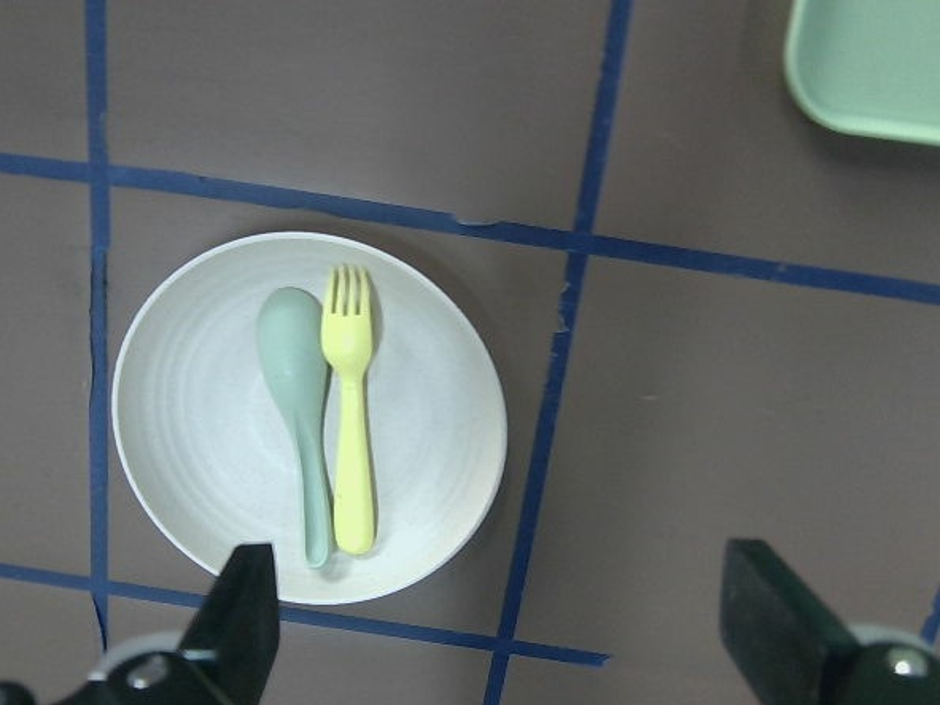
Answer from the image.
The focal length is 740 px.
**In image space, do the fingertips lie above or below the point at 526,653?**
Above.

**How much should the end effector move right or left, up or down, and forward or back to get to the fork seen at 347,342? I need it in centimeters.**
left by 6 / up by 1 / forward by 21

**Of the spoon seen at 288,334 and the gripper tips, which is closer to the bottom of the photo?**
The gripper tips.

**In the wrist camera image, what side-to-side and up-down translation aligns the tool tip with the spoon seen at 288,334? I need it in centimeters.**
left by 9 / up by 2

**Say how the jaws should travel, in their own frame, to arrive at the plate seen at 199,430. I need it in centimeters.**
left by 15 / down by 4 / forward by 23

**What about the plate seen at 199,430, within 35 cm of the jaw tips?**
Yes.

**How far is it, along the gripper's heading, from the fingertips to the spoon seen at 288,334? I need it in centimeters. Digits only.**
21

